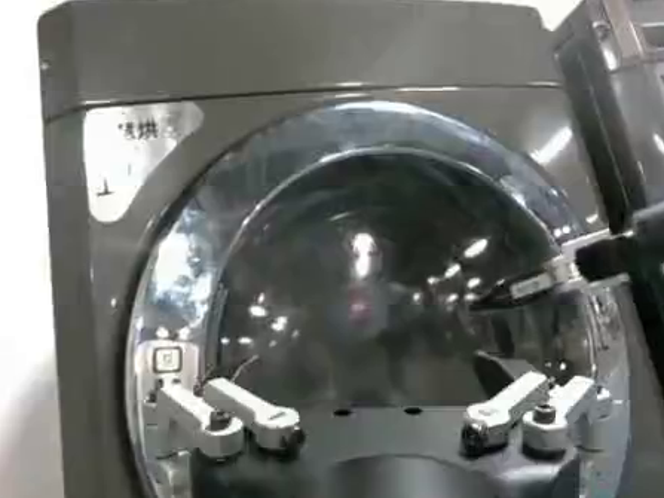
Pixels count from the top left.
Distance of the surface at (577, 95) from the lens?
74.2 centimeters
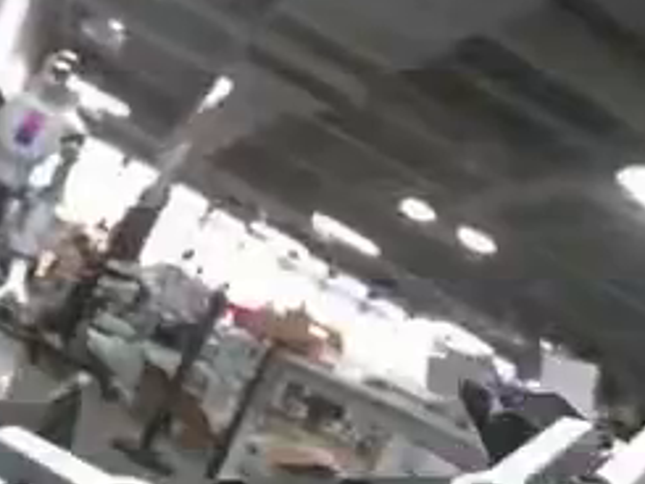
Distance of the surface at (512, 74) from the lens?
580.1 centimeters
